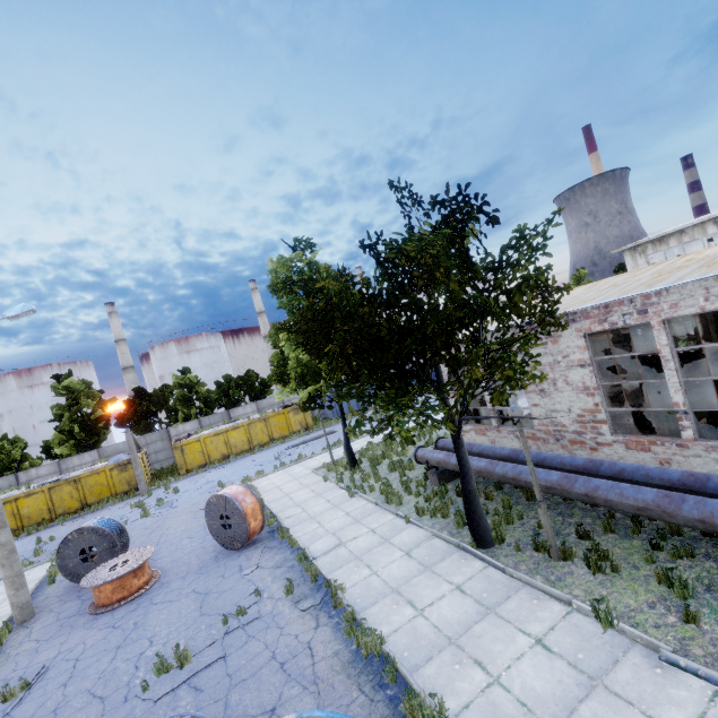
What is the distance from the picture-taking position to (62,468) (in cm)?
3159

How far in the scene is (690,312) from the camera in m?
8.40

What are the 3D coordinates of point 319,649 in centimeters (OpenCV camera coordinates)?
(-79, 577, 716)

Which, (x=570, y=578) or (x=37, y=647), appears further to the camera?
(x=37, y=647)

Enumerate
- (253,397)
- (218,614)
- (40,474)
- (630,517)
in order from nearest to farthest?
1. (630,517)
2. (218,614)
3. (40,474)
4. (253,397)

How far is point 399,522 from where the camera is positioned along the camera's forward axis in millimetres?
11387

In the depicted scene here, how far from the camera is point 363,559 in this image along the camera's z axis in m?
9.92

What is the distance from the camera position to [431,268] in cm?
900

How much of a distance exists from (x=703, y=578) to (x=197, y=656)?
10056 millimetres

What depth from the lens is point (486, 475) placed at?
35.4ft

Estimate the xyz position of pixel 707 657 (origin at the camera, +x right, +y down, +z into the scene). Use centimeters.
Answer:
(489, 420, 508)

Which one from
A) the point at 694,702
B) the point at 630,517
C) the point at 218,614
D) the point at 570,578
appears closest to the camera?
the point at 694,702

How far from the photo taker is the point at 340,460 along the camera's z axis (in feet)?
62.0

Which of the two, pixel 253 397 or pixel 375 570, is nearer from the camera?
pixel 375 570

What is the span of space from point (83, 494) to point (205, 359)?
1616 inches

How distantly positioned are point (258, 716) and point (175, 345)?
65595 mm

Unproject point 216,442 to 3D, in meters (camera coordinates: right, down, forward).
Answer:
(-12.01, 7.08, 30.43)

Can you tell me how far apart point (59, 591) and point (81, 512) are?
561 inches

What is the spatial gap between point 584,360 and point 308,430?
2590cm

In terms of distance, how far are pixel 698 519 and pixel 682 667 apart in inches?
98.1

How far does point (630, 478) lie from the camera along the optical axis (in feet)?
26.9

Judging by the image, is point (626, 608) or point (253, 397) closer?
point (626, 608)

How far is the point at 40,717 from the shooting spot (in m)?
7.41
